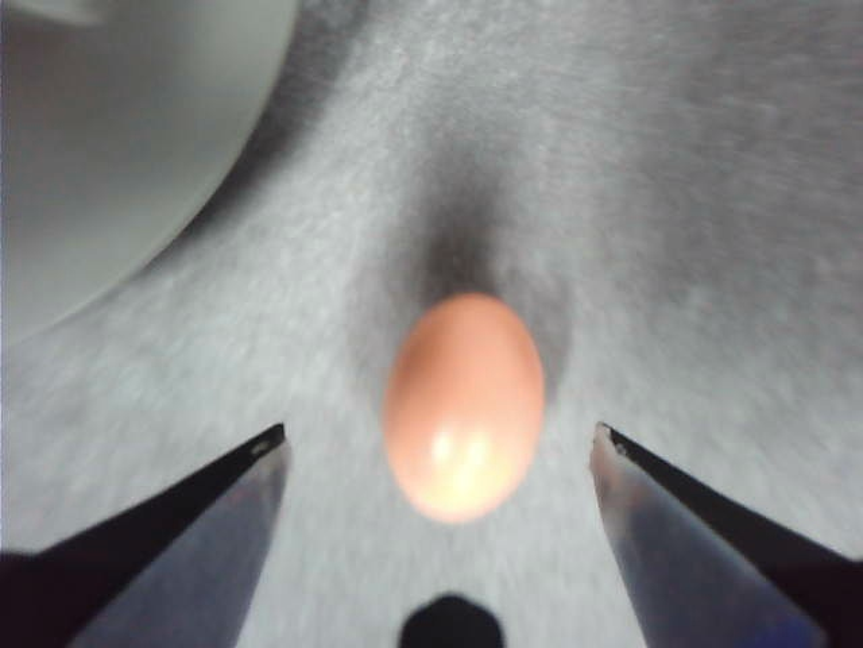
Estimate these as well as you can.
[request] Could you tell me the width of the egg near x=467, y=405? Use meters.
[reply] 0.043 meters
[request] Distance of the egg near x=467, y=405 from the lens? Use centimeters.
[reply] 15.0 centimeters
